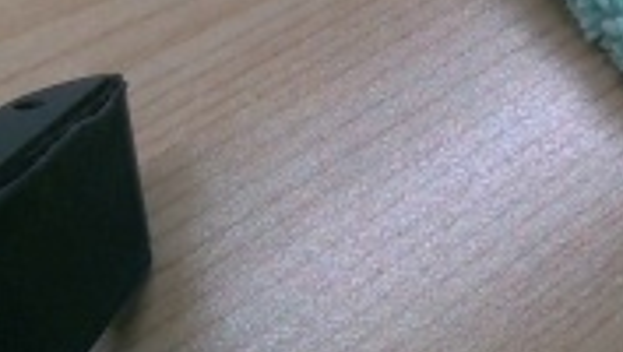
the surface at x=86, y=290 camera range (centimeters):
8
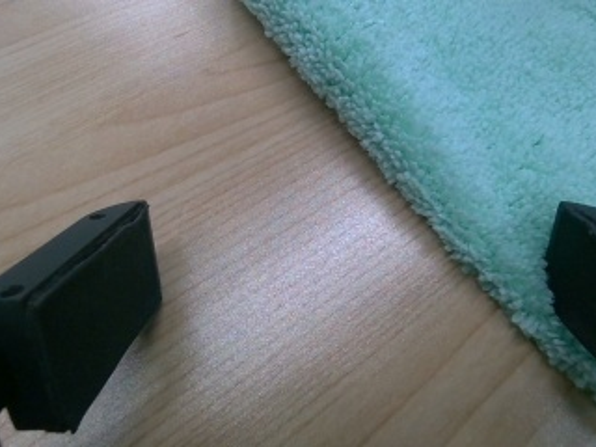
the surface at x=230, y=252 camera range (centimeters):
10
